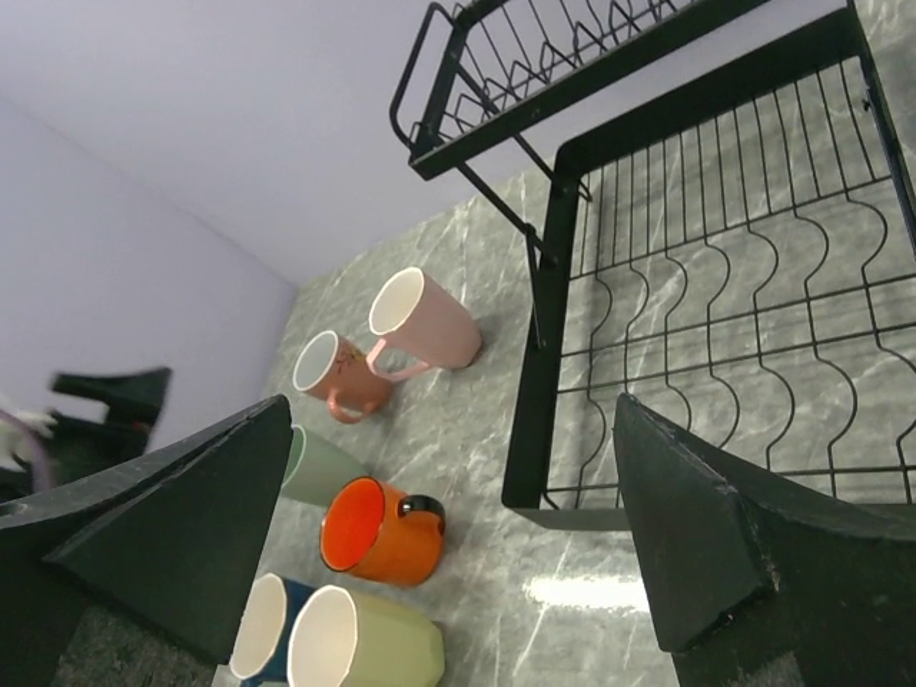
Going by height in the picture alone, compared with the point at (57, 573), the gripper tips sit higher.
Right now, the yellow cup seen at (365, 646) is 0.336 m from the gripper tips.
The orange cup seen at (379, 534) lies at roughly 0.482 m from the camera.
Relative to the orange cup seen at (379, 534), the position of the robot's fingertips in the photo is higher.
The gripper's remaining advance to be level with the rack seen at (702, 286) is 0.270 m.
